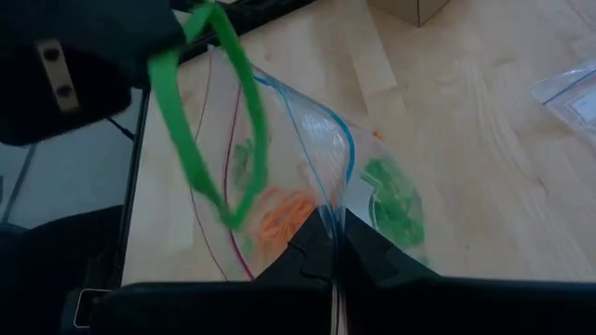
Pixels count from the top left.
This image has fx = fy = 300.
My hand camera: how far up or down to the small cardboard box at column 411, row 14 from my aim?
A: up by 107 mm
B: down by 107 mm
A
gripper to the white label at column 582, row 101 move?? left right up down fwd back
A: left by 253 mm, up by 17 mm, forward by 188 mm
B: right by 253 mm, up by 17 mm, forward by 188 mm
B
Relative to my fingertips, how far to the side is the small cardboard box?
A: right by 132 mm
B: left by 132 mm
A
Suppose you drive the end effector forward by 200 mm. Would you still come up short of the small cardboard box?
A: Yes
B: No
A
